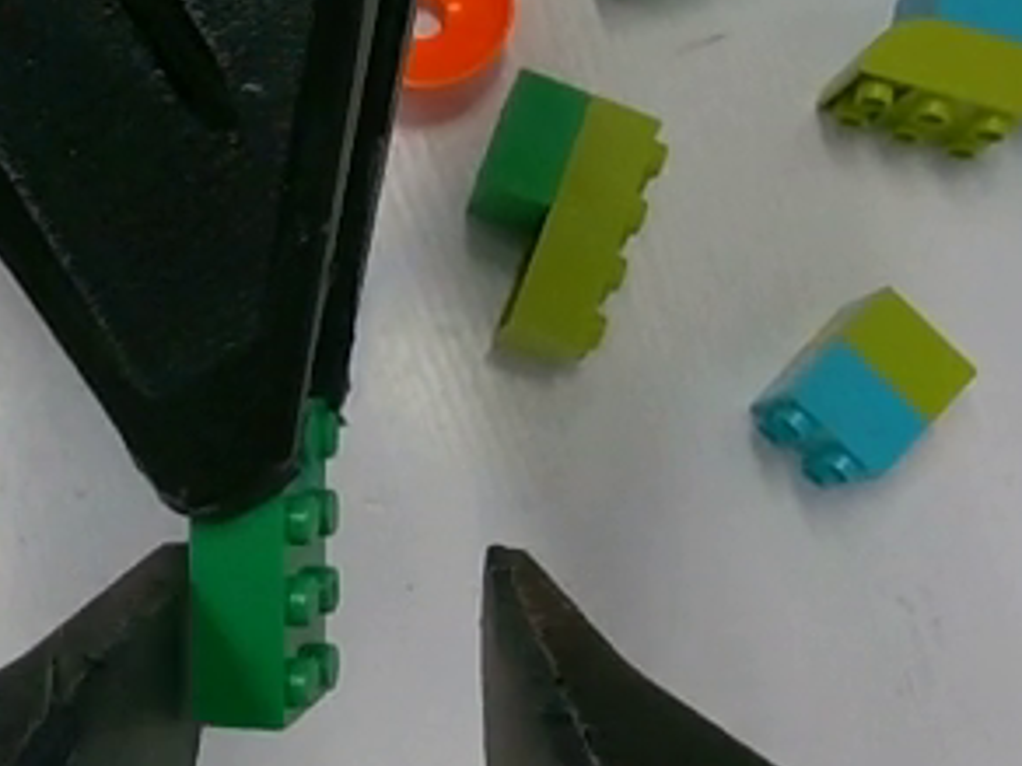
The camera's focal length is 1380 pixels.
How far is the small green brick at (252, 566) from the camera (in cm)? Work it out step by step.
Real span ≈ 1.4 cm
Edges: (190, 566), (330, 566)
Span in the image = 330 - 190 = 140 px
Distance from the camera = focal length × real span / span in the image = 1380 × 1.4 / 140 = 13.8 cm
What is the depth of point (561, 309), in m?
0.339
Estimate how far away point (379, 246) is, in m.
0.370
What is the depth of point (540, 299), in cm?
33.9
